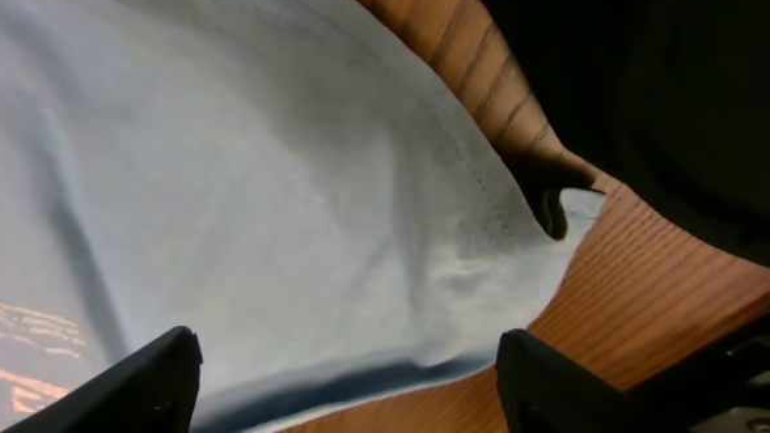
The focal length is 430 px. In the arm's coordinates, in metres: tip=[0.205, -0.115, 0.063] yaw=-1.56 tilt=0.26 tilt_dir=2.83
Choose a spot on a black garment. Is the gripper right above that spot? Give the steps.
Black garment: at (637, 35)
Where the gripper would land: (365, 168)
Error right in the picture ≈ 0.064 m
Error up in the picture ≈ 0.053 m
Picture right, in the arm's axes = (cos(yaw), sin(yaw)) = (cos(-1.56), sin(-1.56)) = (0.011, -1.000)
Picture up, in the arm's axes = (-sin(yaw), cos(yaw)) = (1.000, 0.011)
Move = error right × picture right + error up × picture up = 0.064 × (0.011, -1.000) + 0.053 × (1.000, 0.011) = (0.054, -0.063) m
New position = tip + move = (0.205, -0.115) + (0.054, -0.063) = (0.259, -0.178) m
Length of the move = √(0.054² + (-0.063)²) = 0.083 m
Lined up (within 0.02 m)? 0.083 ≥ 0.02, so no
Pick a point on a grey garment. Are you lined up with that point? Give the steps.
Grey garment: at (218, 172)
Where the gripper would land: (365, 168)
Error right in the picture ≈ -0.055 m
Error up in the picture ≈ -0.006 m
Picture right, in the arm's axes = (cos(yaw), sin(yaw)) = (cos(-1.56), sin(-1.56)) = (0.011, -1.000)
Picture up, in the arm's axes = (-sin(yaw), cos(yaw)) = (1.000, 0.011)
Move = error right × picture right + error up × picture up = -0.055 × (0.011, -1.000) + (-0.006) × (1.000, 0.011) = (-0.007, 0.055) m
New position = tip + move = (0.205, -0.115) + (-0.007, 0.055) = (0.198, -0.060) m
Length of the move = √((-0.007)² + 0.055²) = 0.055 m
Lined up (within 0.02 m)? 0.055 ≥ 0.02, so no
